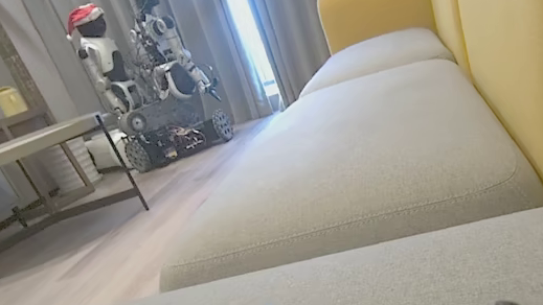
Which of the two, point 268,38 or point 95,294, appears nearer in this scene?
point 95,294

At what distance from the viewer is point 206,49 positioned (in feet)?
13.504

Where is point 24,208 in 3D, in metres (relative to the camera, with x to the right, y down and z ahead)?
(-1.371, 0.336, 3.210)

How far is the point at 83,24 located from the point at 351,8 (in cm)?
193.0

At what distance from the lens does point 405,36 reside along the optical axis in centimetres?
241.6

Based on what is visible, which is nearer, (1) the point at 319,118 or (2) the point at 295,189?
(2) the point at 295,189

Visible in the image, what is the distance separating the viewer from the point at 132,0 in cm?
416.1

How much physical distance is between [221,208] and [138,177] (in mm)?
2782

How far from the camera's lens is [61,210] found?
2918mm

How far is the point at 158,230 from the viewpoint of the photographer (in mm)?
2208

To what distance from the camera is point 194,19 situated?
4.086m

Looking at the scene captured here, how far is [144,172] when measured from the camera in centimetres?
358.5

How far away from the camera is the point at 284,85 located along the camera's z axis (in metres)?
4.067

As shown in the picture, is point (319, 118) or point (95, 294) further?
point (95, 294)

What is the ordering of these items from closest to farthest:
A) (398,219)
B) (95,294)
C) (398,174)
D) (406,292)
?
(406,292) < (398,219) < (398,174) < (95,294)

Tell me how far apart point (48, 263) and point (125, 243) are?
1.222 ft

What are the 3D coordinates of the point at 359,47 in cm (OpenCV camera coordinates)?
(42.1, -49.1, 258.7)

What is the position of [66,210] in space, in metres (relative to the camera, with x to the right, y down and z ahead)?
(-1.015, 0.307, 2.827)

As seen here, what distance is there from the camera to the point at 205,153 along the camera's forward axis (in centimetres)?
355.1

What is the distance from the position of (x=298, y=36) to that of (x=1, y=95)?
1.871 m

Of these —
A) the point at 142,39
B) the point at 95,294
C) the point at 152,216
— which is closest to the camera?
the point at 95,294

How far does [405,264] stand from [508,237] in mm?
88

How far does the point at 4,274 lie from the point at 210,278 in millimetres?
2011
